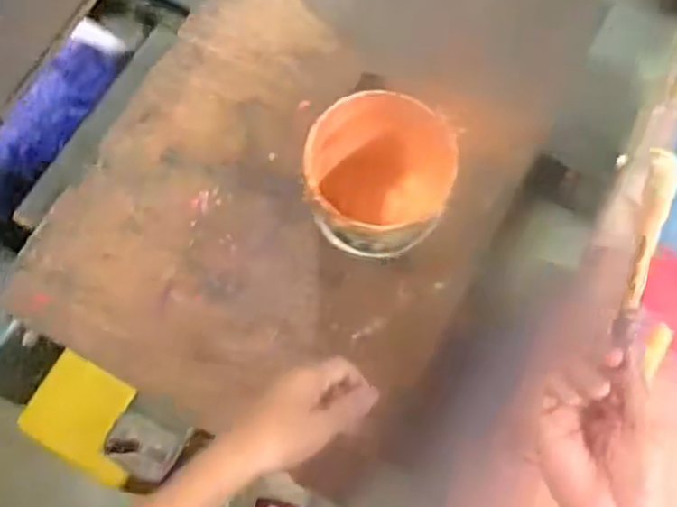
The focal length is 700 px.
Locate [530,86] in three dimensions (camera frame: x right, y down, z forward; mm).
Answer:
(208, -182, 755)

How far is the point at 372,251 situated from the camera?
0.622m

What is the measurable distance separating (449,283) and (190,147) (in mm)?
306

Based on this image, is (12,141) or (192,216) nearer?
(192,216)

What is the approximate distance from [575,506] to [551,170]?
380mm

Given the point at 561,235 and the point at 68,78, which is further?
the point at 68,78

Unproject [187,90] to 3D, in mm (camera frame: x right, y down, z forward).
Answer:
(-163, -176, 750)

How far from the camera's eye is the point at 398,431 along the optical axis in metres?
0.686

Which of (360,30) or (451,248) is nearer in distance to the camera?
(451,248)

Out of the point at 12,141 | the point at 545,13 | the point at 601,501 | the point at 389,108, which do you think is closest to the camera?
the point at 601,501

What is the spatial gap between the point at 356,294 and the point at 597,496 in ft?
0.996

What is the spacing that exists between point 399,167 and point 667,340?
0.297 metres

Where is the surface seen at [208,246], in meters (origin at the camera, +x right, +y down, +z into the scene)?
(-0.129, -0.007, 0.685)

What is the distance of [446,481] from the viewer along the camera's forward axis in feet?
2.300

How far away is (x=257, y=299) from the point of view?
67.4 cm

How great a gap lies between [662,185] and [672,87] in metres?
0.443

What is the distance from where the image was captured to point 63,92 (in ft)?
4.683

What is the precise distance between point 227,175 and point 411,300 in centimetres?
23.6

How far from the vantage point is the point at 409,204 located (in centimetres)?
69.2

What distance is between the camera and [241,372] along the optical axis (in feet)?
2.183

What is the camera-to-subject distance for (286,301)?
67.1cm

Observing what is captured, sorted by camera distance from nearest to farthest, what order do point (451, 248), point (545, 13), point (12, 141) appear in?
point (451, 248) < point (545, 13) < point (12, 141)

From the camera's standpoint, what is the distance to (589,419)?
453mm
